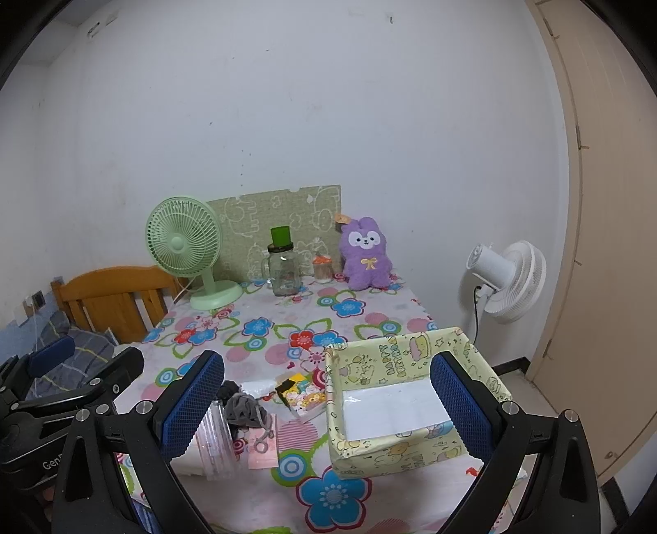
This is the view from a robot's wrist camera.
**If the image were flipped so that up becomes down, which side of the pink card at (263, 455) would the purple plush bunny be on, right or left?**
right

**To approach the purple plush bunny from the side facing the pink card at (263, 455), do I come in from the left or right, in the camera view?**
left

**If this photo were converted to a disparity image with closer points shown lighter, which would be lighter, the pink card at (263, 455) or the purple plush bunny?**
the pink card

